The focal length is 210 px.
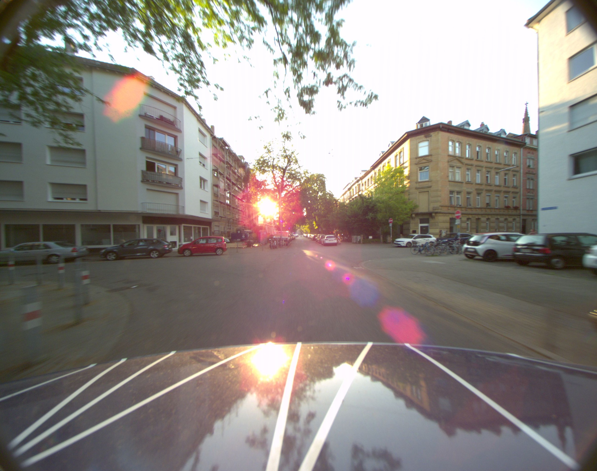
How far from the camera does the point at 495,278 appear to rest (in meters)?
7.38

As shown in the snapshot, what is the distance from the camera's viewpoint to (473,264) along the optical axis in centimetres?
1020

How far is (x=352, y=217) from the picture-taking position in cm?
2897

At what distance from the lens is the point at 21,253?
12.6 meters

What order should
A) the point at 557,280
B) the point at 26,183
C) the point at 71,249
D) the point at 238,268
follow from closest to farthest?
the point at 557,280
the point at 238,268
the point at 71,249
the point at 26,183

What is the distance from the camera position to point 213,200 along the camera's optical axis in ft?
89.6

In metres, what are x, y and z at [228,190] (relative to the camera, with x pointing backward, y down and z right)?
(-30.98, -7.00, -10.49)

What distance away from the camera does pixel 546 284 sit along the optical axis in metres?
6.42

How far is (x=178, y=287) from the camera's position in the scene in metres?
7.08

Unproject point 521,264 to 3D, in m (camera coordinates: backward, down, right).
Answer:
(-9.45, 1.22, 9.99)

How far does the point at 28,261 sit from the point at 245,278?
15025 millimetres

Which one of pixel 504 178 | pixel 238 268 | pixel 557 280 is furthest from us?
pixel 504 178

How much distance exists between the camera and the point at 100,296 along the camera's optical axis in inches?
250

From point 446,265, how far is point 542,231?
8914 millimetres

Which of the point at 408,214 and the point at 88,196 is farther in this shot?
the point at 408,214

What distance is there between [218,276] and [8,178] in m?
19.3

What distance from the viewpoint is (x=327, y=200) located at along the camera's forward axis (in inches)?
1761

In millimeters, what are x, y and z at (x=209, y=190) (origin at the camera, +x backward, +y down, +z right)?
(-26221, -5943, -11345)

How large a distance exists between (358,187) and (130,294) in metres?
54.9

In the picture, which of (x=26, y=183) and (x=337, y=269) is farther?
(x=26, y=183)

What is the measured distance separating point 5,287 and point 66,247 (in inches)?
309

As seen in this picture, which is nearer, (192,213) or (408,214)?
(192,213)

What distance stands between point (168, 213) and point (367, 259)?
59.5ft
